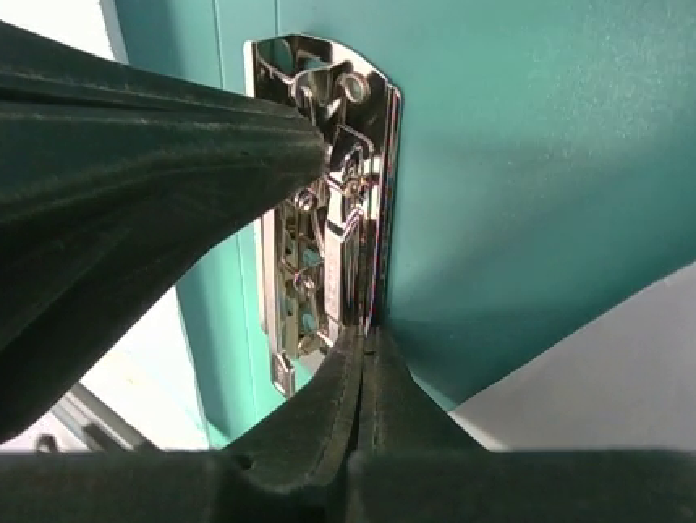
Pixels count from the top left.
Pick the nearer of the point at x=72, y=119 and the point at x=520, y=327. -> point at x=72, y=119
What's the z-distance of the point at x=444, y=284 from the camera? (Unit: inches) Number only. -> 4.7
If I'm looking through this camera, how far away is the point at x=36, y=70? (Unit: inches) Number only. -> 3.4
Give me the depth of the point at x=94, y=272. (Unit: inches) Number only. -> 3.9
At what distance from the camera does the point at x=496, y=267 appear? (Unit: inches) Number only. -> 4.3
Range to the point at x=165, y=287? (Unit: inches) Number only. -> 4.7
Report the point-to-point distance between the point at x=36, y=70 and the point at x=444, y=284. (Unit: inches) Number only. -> 2.9
